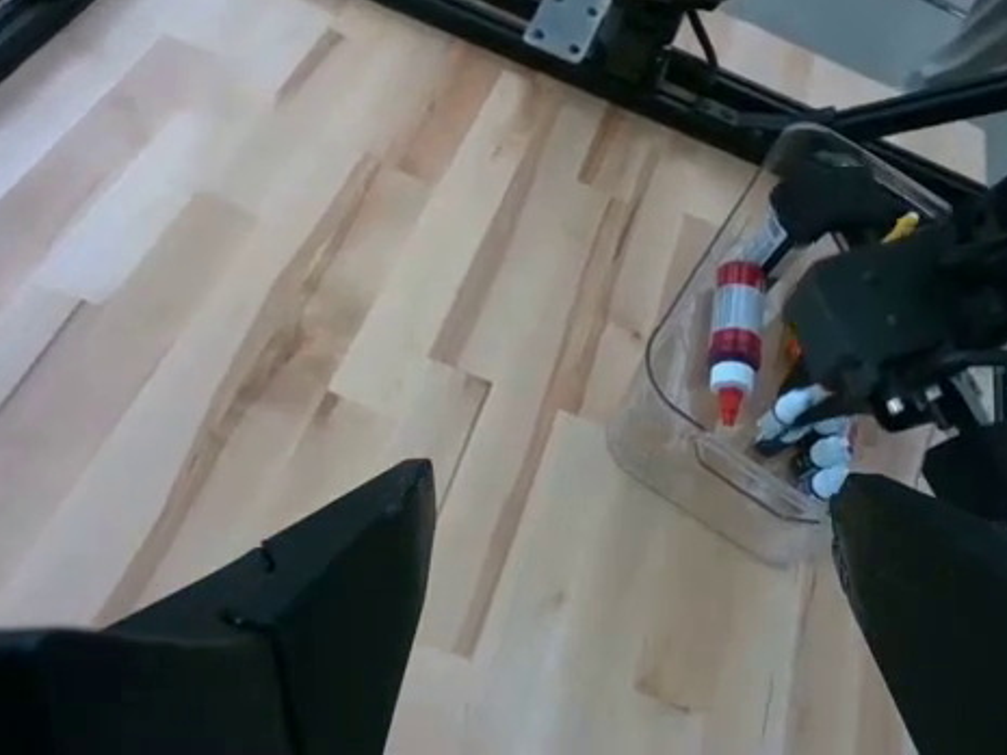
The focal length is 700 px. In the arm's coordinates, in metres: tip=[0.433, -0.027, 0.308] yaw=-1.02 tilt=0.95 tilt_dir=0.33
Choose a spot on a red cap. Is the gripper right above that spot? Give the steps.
Red cap: pixel (733, 396)
Going straight down, the gripper lands at: (431, 714)
Error right in the picture ≈ 0.164 m
Error up in the picture ≈ 0.182 m
Picture right, in the arm's axes = (cos(yaw), sin(yaw)) = (cos(-1.02), sin(-1.02)) = (0.523, -0.852)
Picture up, in the arm's axes = (-sin(yaw), cos(yaw)) = (0.852, 0.523)
Move = error right × picture right + error up × picture up = 0.164 × (0.523, -0.852) + 0.182 × (0.852, 0.523) = (0.241, -0.045) m
Target = tip + move = (0.433, -0.027) + (0.241, -0.045) = (0.674, -0.072) m
Distance to move = √(0.241² + (-0.045)²) = 0.245 m
Lined up (within 0.02 m)? 0.245 ≥ 0.02, so no
